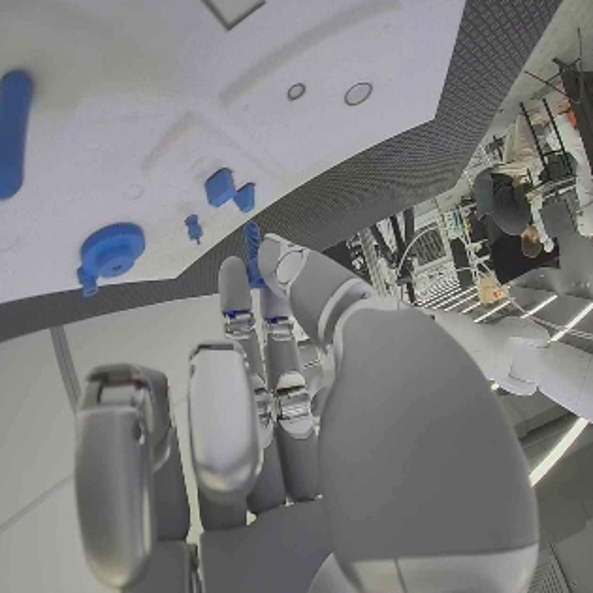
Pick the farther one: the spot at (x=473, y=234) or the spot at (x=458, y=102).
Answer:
the spot at (x=473, y=234)
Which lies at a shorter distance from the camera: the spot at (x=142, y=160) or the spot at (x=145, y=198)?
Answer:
the spot at (x=142, y=160)
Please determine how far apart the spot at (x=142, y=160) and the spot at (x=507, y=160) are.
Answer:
around 2157 mm
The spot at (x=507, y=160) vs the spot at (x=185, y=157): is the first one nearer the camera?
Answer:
no
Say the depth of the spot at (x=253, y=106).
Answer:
around 152 mm
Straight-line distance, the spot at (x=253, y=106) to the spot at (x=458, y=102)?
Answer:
around 225 mm
